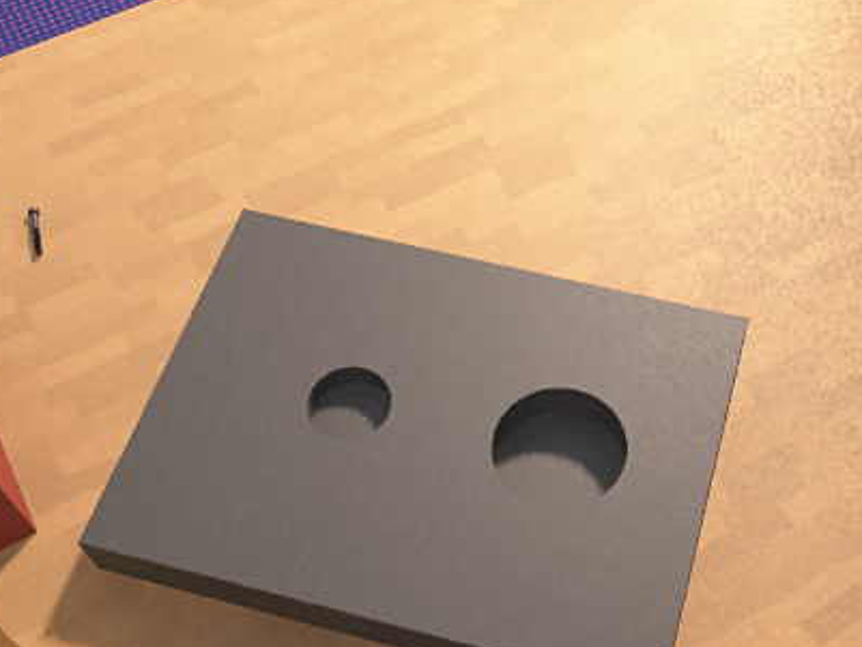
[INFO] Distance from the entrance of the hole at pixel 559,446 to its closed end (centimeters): 1.8cm
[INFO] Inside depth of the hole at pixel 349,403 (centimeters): 1.1cm
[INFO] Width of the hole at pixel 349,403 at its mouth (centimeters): 3.2cm
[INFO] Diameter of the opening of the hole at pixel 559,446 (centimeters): 5.1cm
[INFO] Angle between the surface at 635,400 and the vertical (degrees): 90°
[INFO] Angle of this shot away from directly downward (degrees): 33°
